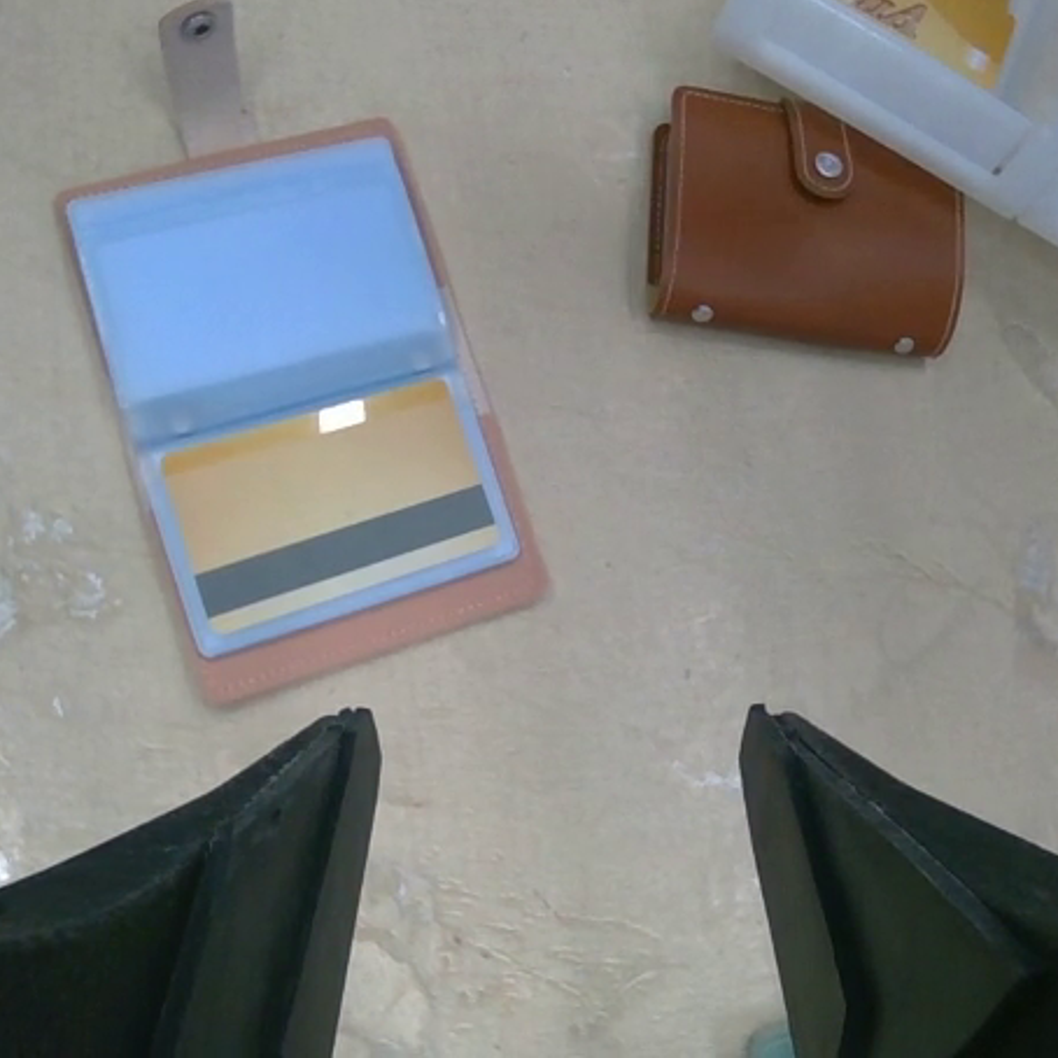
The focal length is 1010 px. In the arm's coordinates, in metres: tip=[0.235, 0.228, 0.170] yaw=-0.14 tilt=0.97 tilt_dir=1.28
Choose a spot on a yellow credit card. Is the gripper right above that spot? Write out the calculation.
Yellow credit card: at (334, 499)
Spot straight below the gripper: (443, 746)
Error right in the image ≈ -0.034 m
Error up in the image ≈ 0.070 m
Image right, in the arm's axes = (cos(yaw), sin(yaw)) = (cos(-0.14), sin(-0.14)) = (0.990, -0.140)
Image up, in the arm's axes = (-sin(yaw), cos(yaw)) = (0.140, 0.990)
Move = error right × image right + error up × image up = -0.034 × (0.990, -0.140) + 0.070 × (0.140, 0.990) = (-0.024, 0.074) m
Target = tip + move = (0.235, 0.228) + (-0.024, 0.074) = (0.211, 0.302) m
Length of the move = √((-0.024)² + 0.074²) = 0.078 m
Lined up (within 0.02 m)? 0.078 ≥ 0.02, so no
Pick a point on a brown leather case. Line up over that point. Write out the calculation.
Brown leather case: at (807, 229)
Spot straight below the gripper: (443, 746)
Error right in the image ≈ 0.113 m
Error up in the image ≈ 0.163 m
Image right, in the arm's axes = (cos(yaw), sin(yaw)) = (cos(-0.14), sin(-0.14)) = (0.990, -0.140)
Image up, in the arm's axes = (-sin(yaw), cos(yaw)) = (0.140, 0.990)
Move = error right × image right + error up × image up = 0.113 × (0.990, -0.140) + 0.163 × (0.140, 0.990) = (0.135, 0.146) m
Target = tip + move = (0.235, 0.228) + (0.135, 0.146) = (0.370, 0.374) m
Length of the move = √(0.135² + 0.146²) = 0.199 m
Already lined up (within 0.02 m)? 0.199 ≥ 0.02, so no
